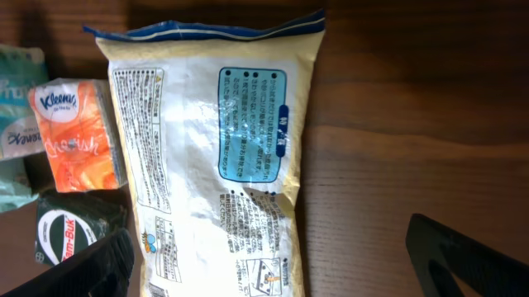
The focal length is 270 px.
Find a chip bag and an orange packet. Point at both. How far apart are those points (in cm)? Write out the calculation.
Chip bag: at (210, 82), depth ≈ 13.3 cm
Orange packet: at (70, 102), depth ≈ 17.0 cm
Offset in the image plane ≈ 9.7 cm
Depth offset = 17.0 - 13.3 = 3.7 cm
Total distance = sqrt(offset in the image plane^2 + depth offset^2) = sqrt(9.7^2 + 3.7^2) = 10.4 cm
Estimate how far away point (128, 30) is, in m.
0.18
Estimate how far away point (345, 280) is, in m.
0.19
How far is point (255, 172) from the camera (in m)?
0.14
